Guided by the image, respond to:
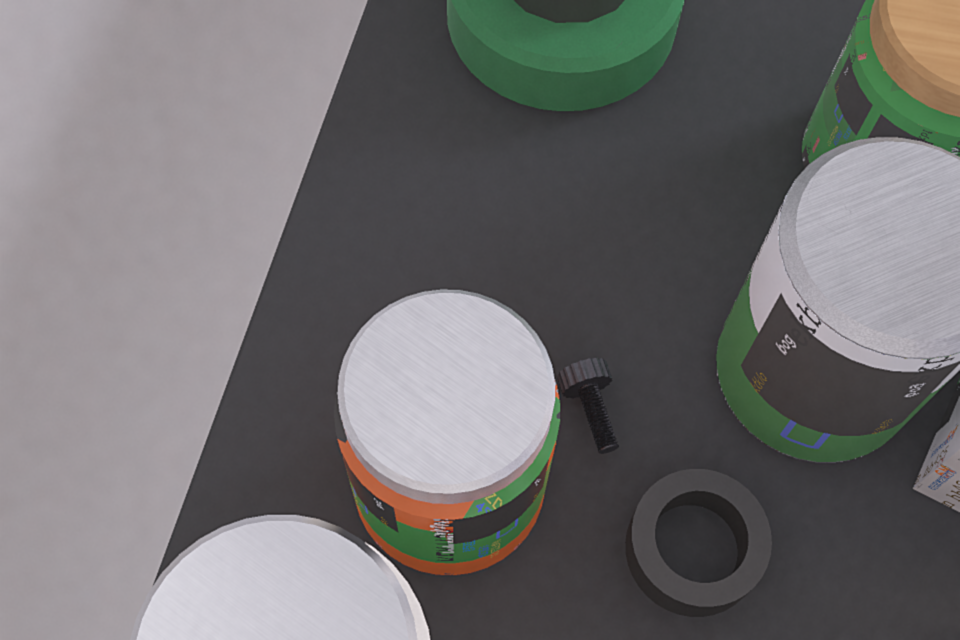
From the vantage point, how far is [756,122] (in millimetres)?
519

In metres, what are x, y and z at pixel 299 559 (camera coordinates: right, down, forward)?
(-0.042, 0.056, 0.294)

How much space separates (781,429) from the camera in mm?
441

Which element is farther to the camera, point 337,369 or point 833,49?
point 833,49

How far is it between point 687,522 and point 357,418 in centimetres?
15.0

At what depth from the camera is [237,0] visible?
2.958 feet

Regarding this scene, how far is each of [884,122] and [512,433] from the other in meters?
0.182

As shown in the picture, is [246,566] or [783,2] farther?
[783,2]

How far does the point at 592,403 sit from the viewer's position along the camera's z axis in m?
0.455

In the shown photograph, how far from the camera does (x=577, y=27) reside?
1.620ft

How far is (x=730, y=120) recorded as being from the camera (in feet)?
1.702

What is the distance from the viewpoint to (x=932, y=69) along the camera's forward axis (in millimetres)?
409

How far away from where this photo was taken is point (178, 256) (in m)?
0.910

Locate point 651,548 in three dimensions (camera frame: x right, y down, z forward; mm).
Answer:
(58, 77, 428)

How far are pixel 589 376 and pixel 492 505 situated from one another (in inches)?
3.87

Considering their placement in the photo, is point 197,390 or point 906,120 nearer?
point 906,120

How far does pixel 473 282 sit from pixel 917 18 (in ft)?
0.604
